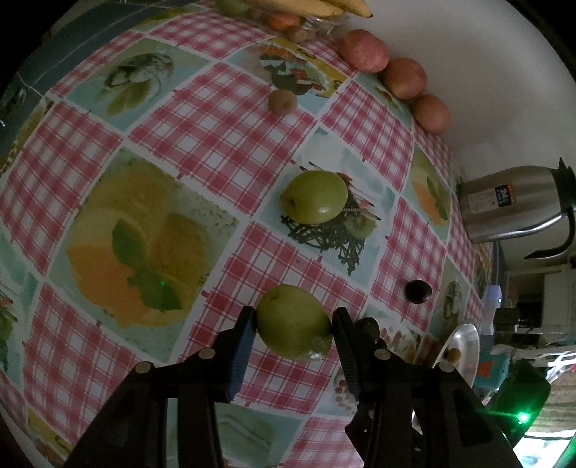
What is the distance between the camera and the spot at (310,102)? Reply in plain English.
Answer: The camera is 189 millimeters from the spot at (310,102).
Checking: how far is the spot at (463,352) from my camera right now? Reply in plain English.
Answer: 274 millimeters or so.
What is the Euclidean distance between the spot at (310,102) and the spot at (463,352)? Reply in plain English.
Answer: Estimated: 445 millimeters.
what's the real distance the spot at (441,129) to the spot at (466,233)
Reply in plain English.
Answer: Roughly 192 millimeters.
